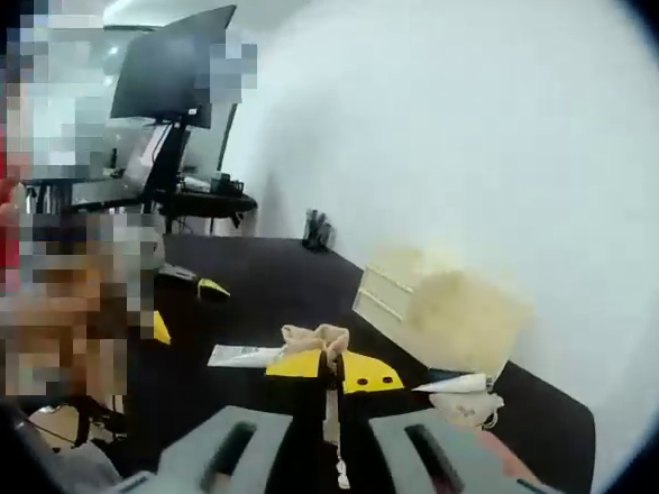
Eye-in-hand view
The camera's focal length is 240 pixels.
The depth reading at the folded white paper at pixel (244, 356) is 291 mm.
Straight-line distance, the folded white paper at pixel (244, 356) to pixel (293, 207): 928 mm.
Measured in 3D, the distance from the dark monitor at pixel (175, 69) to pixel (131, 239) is 593 mm.
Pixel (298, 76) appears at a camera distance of 1176 mm.
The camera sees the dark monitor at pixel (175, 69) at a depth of 445 mm.
